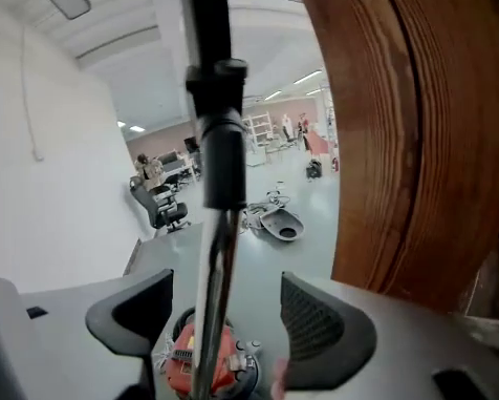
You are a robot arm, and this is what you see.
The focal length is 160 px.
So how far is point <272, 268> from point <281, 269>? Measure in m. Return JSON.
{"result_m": 0.065}

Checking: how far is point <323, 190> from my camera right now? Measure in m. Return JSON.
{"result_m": 2.233}

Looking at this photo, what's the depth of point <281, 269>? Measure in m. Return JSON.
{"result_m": 1.149}

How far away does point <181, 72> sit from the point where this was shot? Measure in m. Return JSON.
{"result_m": 2.268}

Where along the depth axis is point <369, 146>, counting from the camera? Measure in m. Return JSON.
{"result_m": 0.118}

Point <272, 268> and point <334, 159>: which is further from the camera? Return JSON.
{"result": "point <334, 159>"}

